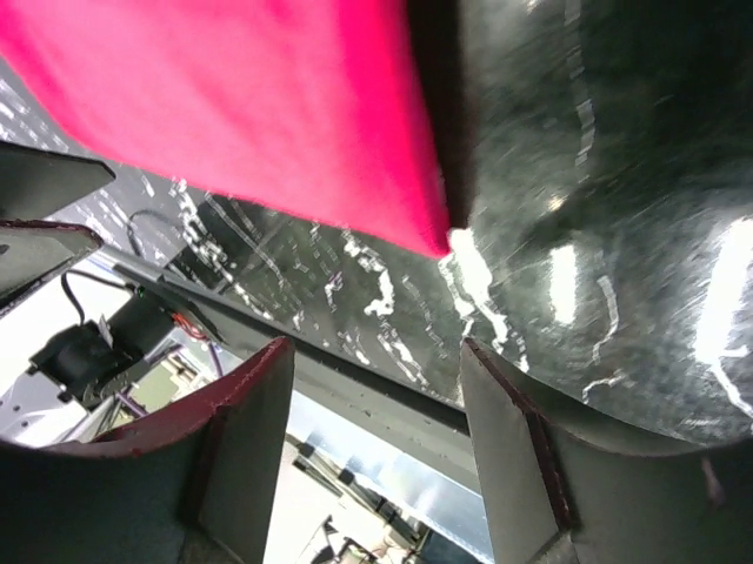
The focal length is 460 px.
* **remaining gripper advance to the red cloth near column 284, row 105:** 3.2 centimetres
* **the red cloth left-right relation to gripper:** left
